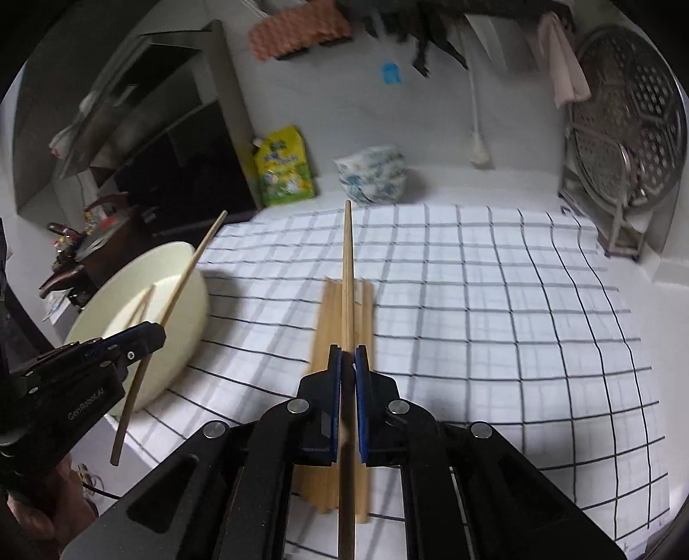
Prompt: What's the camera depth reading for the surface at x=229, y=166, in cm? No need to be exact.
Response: 50cm

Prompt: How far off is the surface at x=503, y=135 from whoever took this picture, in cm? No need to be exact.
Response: 37cm

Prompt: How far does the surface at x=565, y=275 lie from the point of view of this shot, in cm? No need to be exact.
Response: 24cm

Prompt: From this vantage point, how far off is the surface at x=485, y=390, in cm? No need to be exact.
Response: 18cm

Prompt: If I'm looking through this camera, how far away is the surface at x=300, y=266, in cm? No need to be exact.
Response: 36cm

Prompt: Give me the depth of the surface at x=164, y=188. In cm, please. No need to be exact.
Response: 59cm

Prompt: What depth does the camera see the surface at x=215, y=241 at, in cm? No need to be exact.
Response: 48cm

